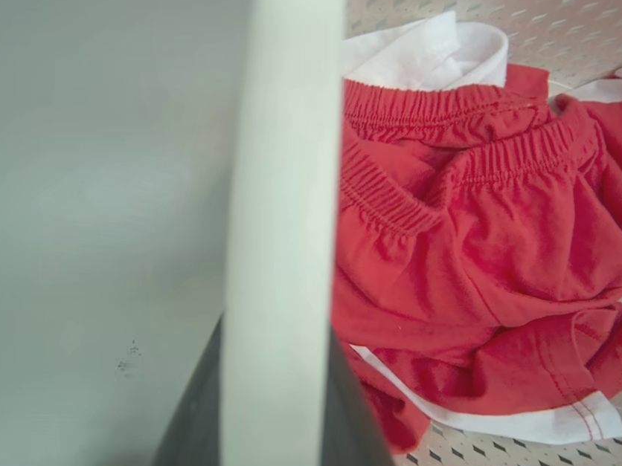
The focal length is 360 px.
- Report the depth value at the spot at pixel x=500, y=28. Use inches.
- 6.9 in.
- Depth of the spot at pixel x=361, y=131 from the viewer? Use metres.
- 0.165 m.
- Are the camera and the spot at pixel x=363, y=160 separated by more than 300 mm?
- No.
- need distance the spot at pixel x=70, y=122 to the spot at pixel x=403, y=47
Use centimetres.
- 16.2 cm.
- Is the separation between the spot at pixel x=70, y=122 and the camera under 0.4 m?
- Yes.
